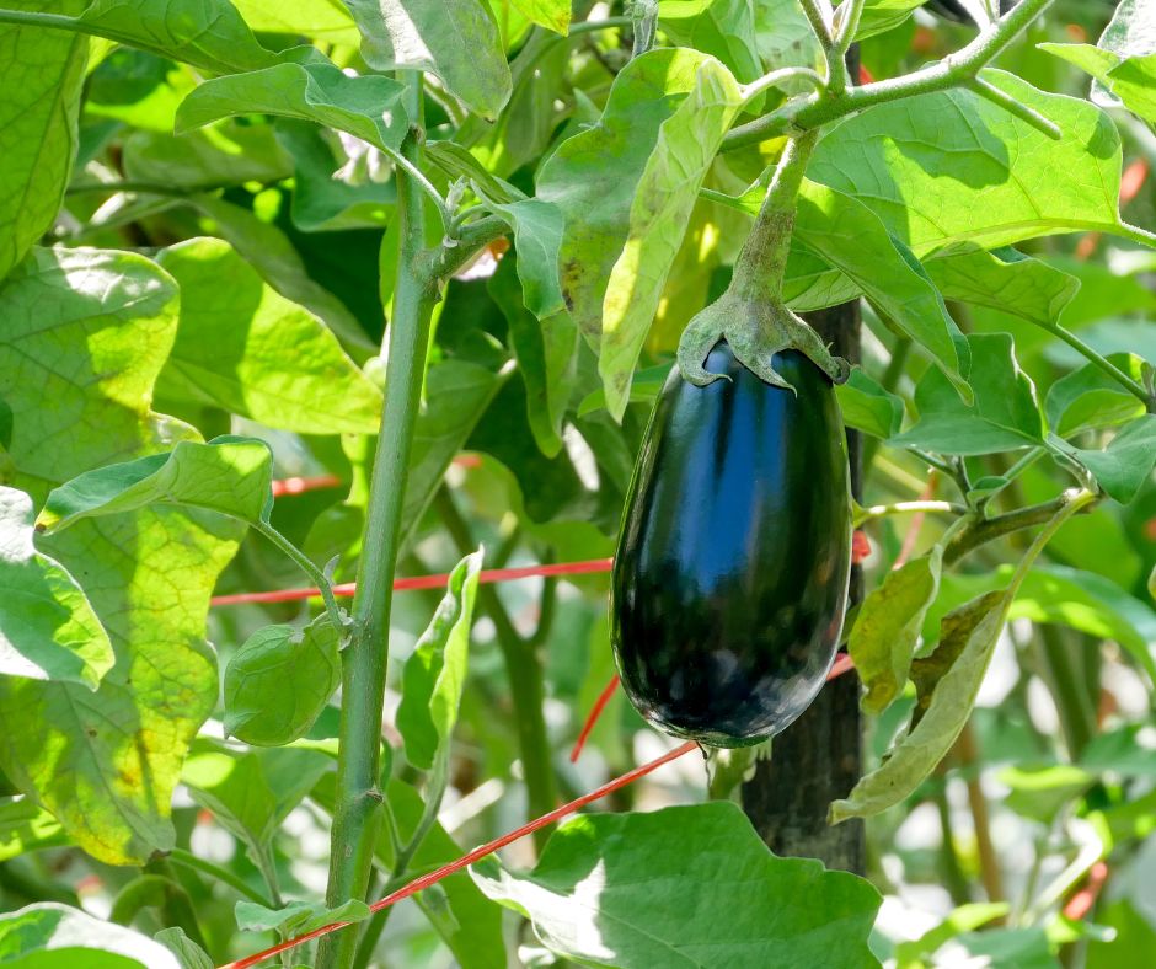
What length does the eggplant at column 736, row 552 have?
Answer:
Around 6.3 inches
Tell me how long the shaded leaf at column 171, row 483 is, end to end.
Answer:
Around 3.7 inches
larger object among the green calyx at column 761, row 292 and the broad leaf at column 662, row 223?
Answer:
The broad leaf
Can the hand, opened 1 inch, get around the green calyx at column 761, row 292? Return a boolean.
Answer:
False
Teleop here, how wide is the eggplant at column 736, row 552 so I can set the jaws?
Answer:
Around 3.6 inches
